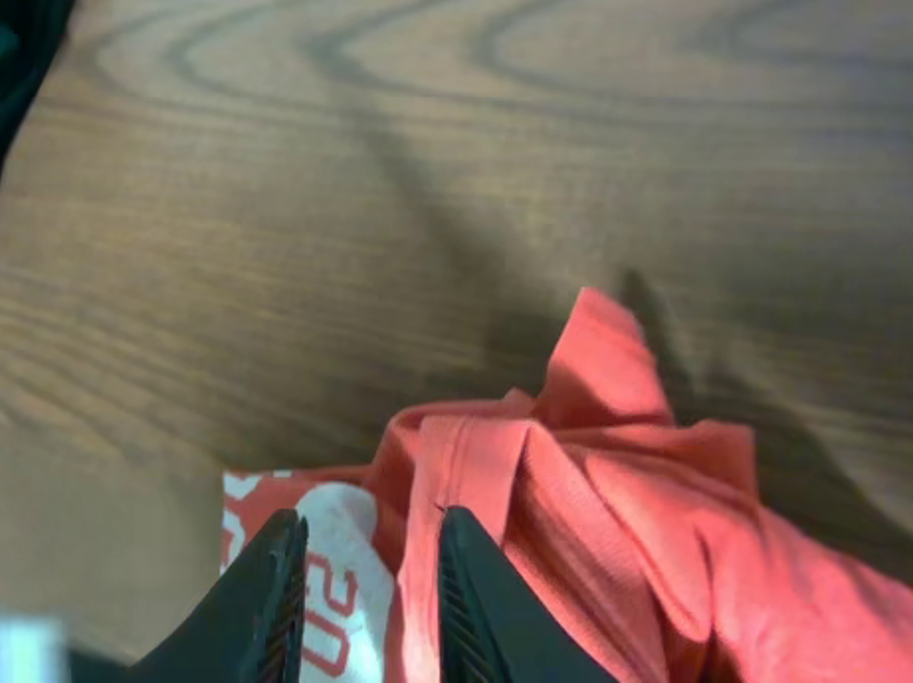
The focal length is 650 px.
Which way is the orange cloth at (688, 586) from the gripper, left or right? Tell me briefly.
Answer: Right, that's it.
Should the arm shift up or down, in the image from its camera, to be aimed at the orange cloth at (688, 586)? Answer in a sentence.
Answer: The answer is down.
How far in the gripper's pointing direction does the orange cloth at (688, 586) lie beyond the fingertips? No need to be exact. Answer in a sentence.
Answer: That'd be 6 cm.
